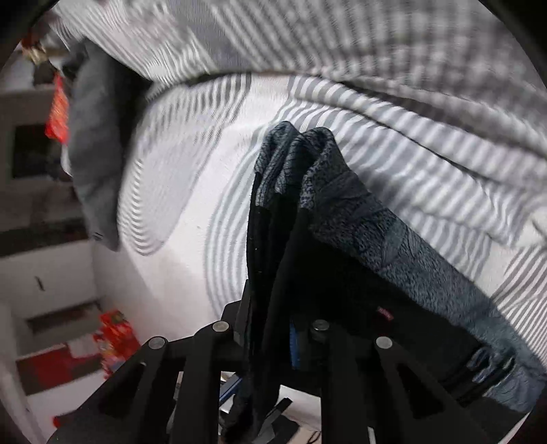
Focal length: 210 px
Input: From where this photo was taken, how far away is point 223,189? Reply in plain English.
Output: It's 9.9 inches away.
Input: I need to know which is nearer the camera, point 142,111 or point 421,141. Reply in plain English.
Output: The nearer one is point 421,141.
Input: Point 385,198 is how far from the camera? Reply in plain English.
Output: It's about 6.6 inches away.
Input: quick q: point 337,114 farther from cam than point 197,322?
Output: nope
Input: depth of point 379,68
Reply in plain English.
Output: It's about 4.4 inches away.
Input: Find the real distance, not the image one, between point 421,141 and point 142,111. Reply in plain English.
Output: Roughly 19.1 inches.
